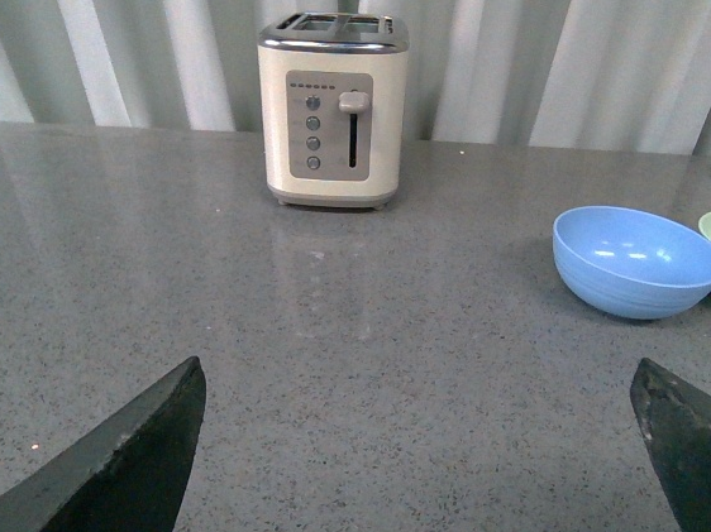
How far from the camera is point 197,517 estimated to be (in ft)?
0.856

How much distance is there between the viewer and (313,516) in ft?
0.860

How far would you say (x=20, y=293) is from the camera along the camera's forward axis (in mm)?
427

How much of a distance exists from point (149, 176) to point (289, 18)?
0.264 meters

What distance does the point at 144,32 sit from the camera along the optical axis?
0.771 meters

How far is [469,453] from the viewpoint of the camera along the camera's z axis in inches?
11.70

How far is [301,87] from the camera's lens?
48.6cm

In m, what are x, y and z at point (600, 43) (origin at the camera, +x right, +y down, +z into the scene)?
(0.346, -0.315, 0.702)

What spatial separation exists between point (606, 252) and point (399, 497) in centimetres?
31.9

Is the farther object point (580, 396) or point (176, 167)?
point (176, 167)

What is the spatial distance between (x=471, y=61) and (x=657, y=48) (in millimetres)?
271

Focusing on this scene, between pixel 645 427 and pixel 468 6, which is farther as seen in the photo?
pixel 468 6

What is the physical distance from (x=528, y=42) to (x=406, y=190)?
31.0cm

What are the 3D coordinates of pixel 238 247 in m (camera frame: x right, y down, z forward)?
(-0.115, -0.019, 0.500)

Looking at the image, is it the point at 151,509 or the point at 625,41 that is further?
the point at 625,41

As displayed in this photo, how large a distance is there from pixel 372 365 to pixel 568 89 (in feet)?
1.939

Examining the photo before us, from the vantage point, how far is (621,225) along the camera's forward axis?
461mm

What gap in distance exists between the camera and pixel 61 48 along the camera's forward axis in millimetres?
784

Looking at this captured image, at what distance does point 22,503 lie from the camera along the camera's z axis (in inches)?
2.49

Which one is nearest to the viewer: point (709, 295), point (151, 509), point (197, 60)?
point (151, 509)

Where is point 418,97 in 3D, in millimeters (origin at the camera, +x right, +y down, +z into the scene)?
(98, -262, 784)

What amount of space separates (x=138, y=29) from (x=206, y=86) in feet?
0.427

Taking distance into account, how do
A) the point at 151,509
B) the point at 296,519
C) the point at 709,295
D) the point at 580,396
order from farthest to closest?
the point at 709,295 > the point at 580,396 > the point at 296,519 > the point at 151,509
